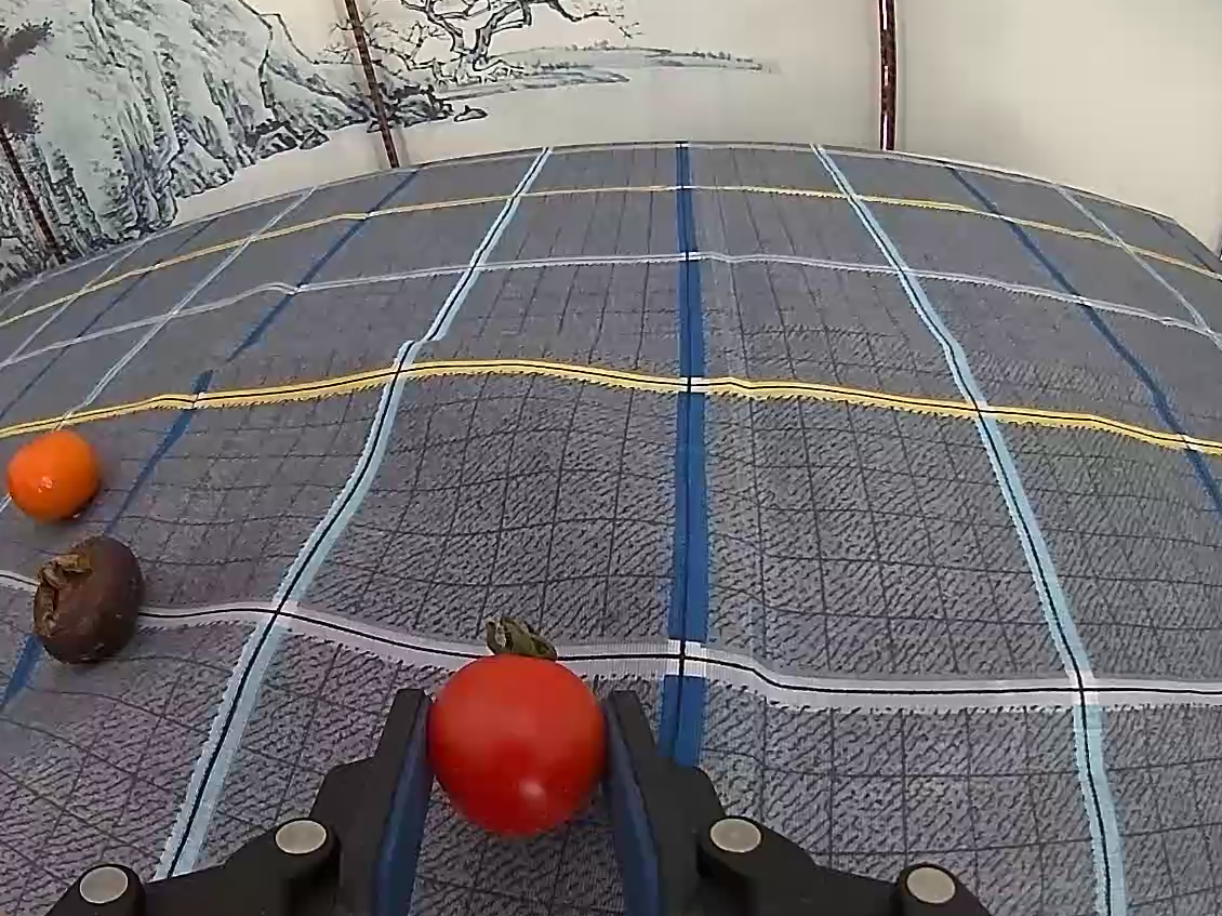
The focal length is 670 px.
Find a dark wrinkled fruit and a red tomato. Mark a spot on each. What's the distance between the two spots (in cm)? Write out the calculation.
Dark wrinkled fruit: pixel (89, 588), depth ≈ 16.9 cm
Red tomato: pixel (516, 725), depth ≈ 10.4 cm
Gap in the image plane ≈ 12.7 cm
Depth gap = 16.9 - 10.4 = 6.5 cm
Straight-line distance = √(gap in the image plane² + depth gap²) = √(12.7² + 6.5²) = 14.3 cm
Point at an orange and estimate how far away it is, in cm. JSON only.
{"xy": [53, 472], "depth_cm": 21.6}
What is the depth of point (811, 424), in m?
0.192
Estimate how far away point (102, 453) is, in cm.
26.1
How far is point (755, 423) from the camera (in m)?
0.196
